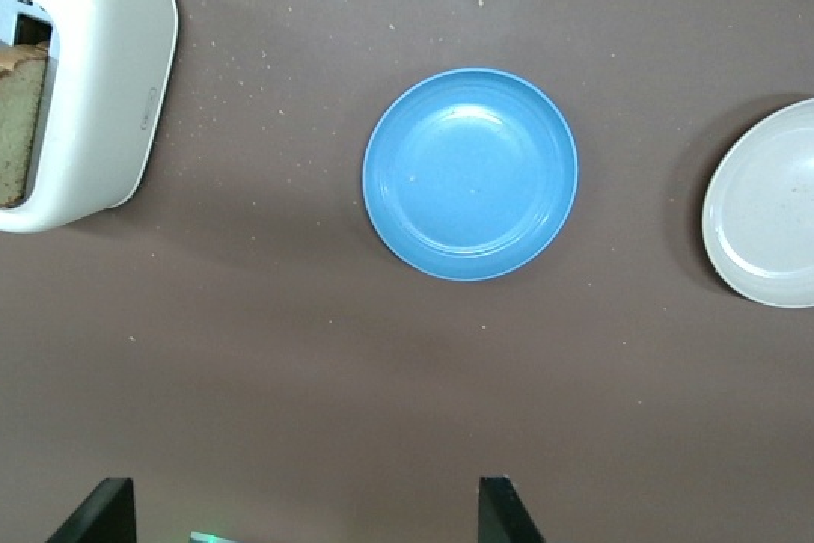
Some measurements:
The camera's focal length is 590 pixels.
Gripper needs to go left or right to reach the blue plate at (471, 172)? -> Going by the photo, right.
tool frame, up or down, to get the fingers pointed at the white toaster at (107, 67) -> You'd move up.
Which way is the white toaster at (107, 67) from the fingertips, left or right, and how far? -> Probably 16.5 centimetres to the left.
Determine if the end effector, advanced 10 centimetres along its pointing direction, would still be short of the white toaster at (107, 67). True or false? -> true
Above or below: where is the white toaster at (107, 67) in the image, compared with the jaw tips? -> The white toaster at (107, 67) appears above the jaw tips in the image.
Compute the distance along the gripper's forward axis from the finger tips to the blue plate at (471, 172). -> Roughly 40.7 centimetres.
